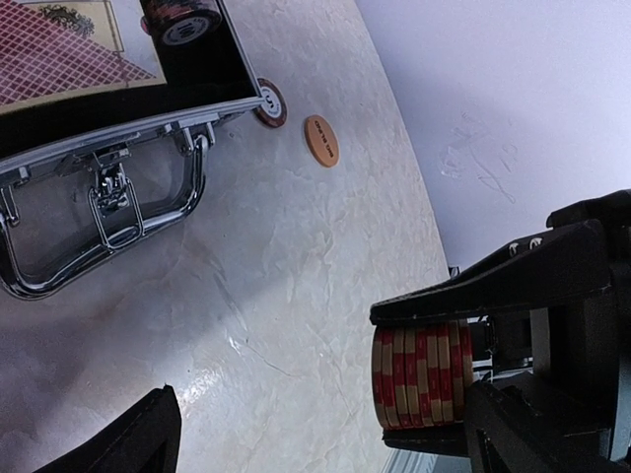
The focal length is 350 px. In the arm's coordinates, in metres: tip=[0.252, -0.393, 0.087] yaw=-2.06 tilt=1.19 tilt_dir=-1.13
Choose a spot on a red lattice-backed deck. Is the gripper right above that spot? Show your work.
Red lattice-backed deck: at (69, 50)
Where the gripper would land: (171, 391)
Offset right in the picture ≈ -0.090 m
Offset up in the picture ≈ 0.113 m
Picture right, in the arm's axes = (cos(yaw), sin(yaw)) = (cos(-2.06), sin(-2.06)) = (-0.470, -0.883)
Picture up, in the arm's axes = (-sin(yaw), cos(yaw)) = (0.883, -0.470)
Move = offset right × picture right + offset up × picture up = -0.090 × (-0.470, -0.883) + 0.113 × (0.883, -0.470) = (0.142, 0.026) m
Target = tip + move = (0.252, -0.393) + (0.142, 0.026) = (0.394, -0.367) m
Distance to move = √(0.142² + 0.026²) = 0.144 m
Lined up (within 0.02 m)? 0.144 ≥ 0.02, so no
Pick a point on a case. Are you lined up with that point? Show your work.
Case: at (59, 166)
Where the gripper would land: (171, 391)
Offset right in the picture ≈ -0.073 m
Offset up in the picture ≈ 0.071 m
Picture right, in the arm's axes = (cos(yaw), sin(yaw)) = (cos(-2.06), sin(-2.06)) = (-0.470, -0.883)
Picture up, in the arm's axes = (-sin(yaw), cos(yaw)) = (0.883, -0.470)
Move = offset right × picture right + offset up × picture up = -0.073 × (-0.470, -0.883) + 0.071 × (0.883, -0.470) = (0.097, 0.031) m
Target = tip + move = (0.252, -0.393) + (0.097, 0.031) = (0.349, -0.362) m
Distance to move = √(0.097² + 0.031²) = 0.102 m
Lined up (within 0.02 m)? 0.102 ≥ 0.02, so no
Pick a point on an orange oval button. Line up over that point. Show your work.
Orange oval button: at (320, 141)
Where the gripper would land: (171, 391)
Offset right in the picture ≈ 0.112 m
Offset up in the picture ≈ 0.197 m
Picture right, in the arm's axes = (cos(yaw), sin(yaw)) = (cos(-2.06), sin(-2.06)) = (-0.470, -0.883)
Picture up, in the arm's axes = (-sin(yaw), cos(yaw)) = (0.883, -0.470)
Move = offset right × picture right + offset up × picture up = 0.112 × (-0.470, -0.883) + 0.197 × (0.883, -0.470) = (0.121, -0.191) m
Target = tip + move = (0.252, -0.393) + (0.121, -0.191) = (0.373, -0.584) m
Distance to move = √(0.121² + (-0.191)²) = 0.226 m
Lined up before the move (within 0.02 m)? 0.226 ≥ 0.02, so no
